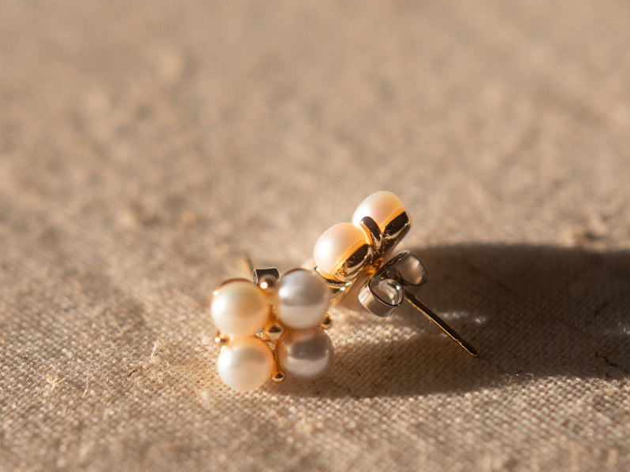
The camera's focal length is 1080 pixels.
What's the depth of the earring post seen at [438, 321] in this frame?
0.073 m

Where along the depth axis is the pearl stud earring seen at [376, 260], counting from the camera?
0.074 m

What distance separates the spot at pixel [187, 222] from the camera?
0.086 m

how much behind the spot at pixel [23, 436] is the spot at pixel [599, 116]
0.024 m

